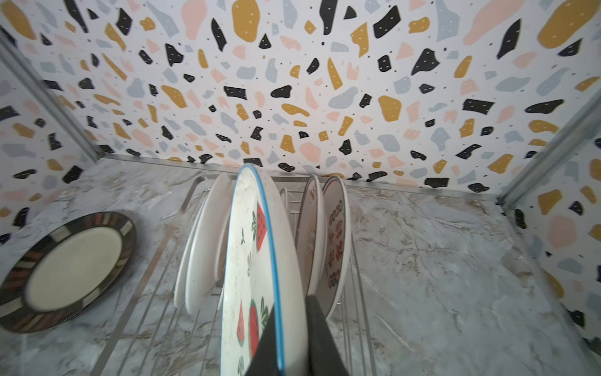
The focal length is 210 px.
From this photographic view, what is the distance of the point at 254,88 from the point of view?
1.543ft

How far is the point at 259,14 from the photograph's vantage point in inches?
14.81

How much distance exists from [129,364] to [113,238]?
243 millimetres

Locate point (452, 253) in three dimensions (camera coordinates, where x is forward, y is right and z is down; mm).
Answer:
(427, 317, 128)

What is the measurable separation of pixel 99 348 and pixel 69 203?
15.47 inches

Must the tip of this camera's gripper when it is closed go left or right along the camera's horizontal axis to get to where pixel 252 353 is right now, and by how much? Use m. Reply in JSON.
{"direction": "left", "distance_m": 0.029}

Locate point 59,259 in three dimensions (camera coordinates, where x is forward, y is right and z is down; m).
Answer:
(0.428, -0.482, 0.139)

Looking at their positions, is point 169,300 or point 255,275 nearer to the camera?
point 255,275

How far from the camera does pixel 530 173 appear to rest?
467 millimetres

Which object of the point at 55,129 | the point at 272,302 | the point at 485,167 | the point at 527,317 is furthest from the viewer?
the point at 55,129

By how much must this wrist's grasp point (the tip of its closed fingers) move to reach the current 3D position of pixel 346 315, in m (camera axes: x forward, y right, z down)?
(0.263, 0.088, 0.154)

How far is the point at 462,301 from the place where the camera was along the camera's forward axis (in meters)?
0.370

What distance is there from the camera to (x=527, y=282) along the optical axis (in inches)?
15.24

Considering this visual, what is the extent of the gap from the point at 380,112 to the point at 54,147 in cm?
88.6

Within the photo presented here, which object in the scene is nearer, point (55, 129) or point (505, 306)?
point (505, 306)

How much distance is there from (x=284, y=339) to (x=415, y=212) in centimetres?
51.7

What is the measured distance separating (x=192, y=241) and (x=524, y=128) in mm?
637

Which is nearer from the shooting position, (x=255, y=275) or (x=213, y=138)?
(x=255, y=275)

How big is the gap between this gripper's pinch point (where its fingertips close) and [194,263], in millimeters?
210

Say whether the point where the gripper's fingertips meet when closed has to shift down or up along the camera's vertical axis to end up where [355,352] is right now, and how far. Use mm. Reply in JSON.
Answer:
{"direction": "down", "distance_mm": 191}

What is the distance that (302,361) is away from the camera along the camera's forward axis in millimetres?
63

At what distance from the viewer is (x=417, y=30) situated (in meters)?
0.352

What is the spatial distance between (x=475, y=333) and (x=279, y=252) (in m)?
0.446

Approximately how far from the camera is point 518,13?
0.317 m

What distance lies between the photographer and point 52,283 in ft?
1.306

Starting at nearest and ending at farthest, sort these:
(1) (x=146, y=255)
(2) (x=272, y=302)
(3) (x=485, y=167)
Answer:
(2) (x=272, y=302)
(1) (x=146, y=255)
(3) (x=485, y=167)

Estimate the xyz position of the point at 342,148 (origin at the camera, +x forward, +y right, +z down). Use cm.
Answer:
(53.6, 12.0, -8.9)
